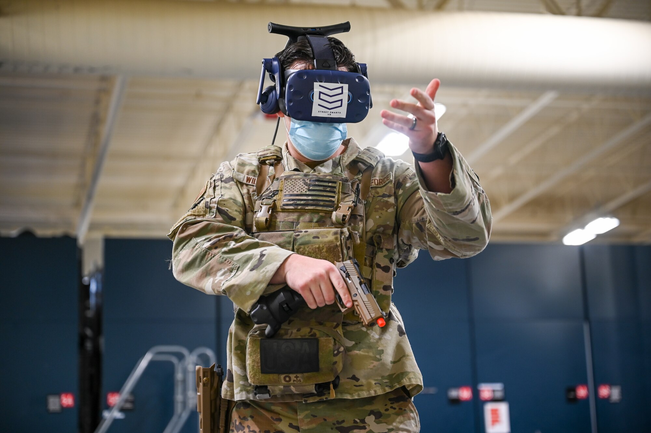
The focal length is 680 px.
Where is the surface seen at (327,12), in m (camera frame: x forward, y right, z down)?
(4.89, 0.02, -1.46)

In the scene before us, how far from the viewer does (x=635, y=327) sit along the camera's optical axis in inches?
288

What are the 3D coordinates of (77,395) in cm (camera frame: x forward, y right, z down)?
(595, -217, 156)

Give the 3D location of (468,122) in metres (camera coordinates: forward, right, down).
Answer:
(11.27, 2.37, -1.55)

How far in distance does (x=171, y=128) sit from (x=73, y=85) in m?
2.35

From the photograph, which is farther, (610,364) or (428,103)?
(610,364)

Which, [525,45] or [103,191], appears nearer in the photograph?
[525,45]

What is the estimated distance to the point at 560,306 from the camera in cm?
717

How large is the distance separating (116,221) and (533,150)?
8.75 m

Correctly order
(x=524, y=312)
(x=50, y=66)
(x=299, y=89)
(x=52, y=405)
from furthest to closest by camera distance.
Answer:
(x=524, y=312) > (x=52, y=405) > (x=50, y=66) > (x=299, y=89)

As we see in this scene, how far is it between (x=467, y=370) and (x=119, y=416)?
10.9 feet

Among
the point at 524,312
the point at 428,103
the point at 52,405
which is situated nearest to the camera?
the point at 428,103

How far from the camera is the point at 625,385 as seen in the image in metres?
7.12

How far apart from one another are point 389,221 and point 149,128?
9.67 m

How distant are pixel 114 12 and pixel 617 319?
5.84 m

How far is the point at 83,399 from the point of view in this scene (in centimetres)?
655

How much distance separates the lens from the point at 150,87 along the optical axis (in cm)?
877

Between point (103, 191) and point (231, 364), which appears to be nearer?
point (231, 364)

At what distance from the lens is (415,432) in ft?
4.49

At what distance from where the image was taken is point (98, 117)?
9.64 m

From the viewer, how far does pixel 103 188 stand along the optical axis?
13750 mm

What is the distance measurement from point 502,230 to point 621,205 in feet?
9.38

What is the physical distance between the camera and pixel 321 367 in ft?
4.37
